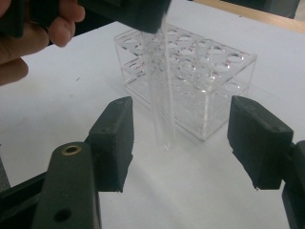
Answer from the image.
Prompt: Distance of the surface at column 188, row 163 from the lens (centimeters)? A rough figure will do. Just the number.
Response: 21

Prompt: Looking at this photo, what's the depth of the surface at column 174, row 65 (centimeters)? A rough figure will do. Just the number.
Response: 22

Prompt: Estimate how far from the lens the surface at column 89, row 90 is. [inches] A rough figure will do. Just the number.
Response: 13

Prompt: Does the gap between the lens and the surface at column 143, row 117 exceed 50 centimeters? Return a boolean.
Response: False

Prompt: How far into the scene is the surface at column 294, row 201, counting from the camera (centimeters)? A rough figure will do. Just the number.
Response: 7

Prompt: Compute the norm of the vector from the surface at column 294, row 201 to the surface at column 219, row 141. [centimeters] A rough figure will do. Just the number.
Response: 16

